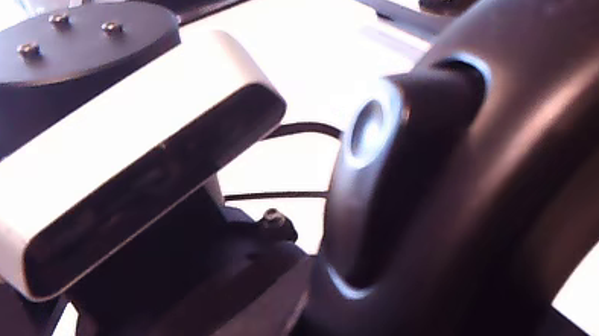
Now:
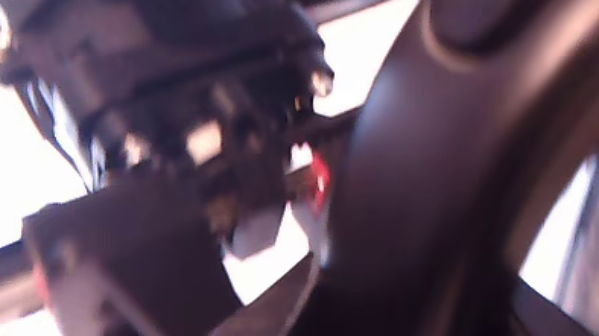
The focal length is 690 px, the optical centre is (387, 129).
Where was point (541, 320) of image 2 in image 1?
on the gripper
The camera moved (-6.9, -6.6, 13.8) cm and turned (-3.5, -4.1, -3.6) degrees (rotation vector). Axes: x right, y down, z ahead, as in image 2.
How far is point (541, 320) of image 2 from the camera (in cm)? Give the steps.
Match in image 1: it moves with the camera, so can't triangulate
Depth: about 10.1 cm
